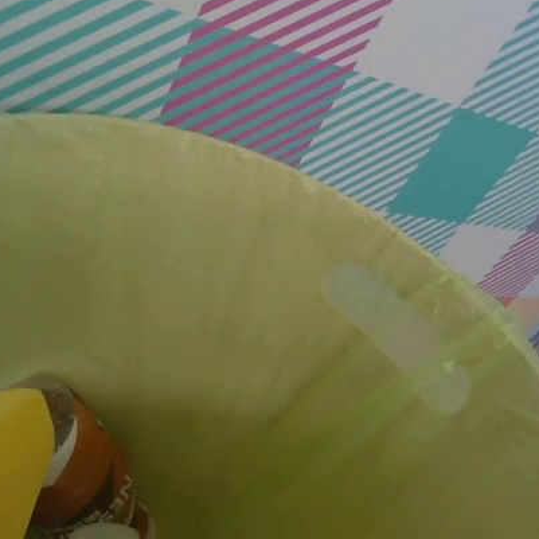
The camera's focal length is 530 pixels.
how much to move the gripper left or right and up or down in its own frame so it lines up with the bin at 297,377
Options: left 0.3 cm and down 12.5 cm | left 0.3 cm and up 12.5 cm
left 0.3 cm and down 12.5 cm
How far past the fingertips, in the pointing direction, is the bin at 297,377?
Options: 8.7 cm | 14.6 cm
14.6 cm
